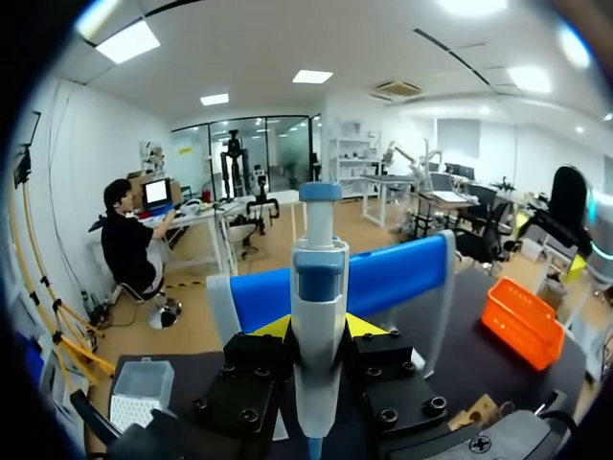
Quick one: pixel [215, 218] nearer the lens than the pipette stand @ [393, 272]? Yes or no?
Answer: No
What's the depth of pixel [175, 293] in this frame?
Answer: The photo places pixel [175, 293] at a depth of 162 cm.
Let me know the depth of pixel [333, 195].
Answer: The scene depth at pixel [333, 195] is 8 cm.
